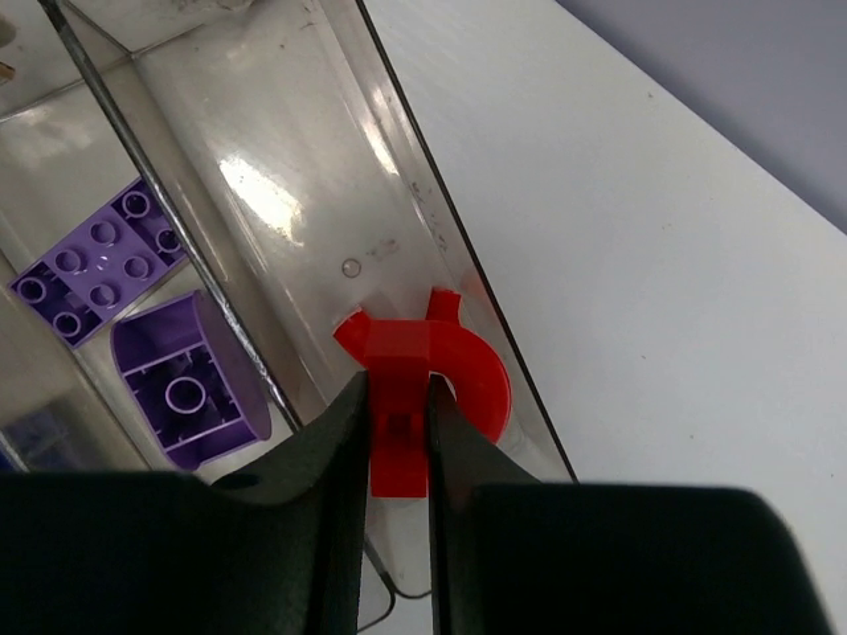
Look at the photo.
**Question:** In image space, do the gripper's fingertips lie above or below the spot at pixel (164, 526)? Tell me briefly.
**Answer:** The gripper's fingertips appear above the spot at pixel (164, 526) in the 2D image.

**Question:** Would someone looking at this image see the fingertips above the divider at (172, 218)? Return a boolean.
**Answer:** False.

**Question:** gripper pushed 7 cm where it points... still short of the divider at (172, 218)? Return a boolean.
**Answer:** False

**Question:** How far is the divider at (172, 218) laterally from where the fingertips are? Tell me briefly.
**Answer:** 6.7 cm to the left, more or less.

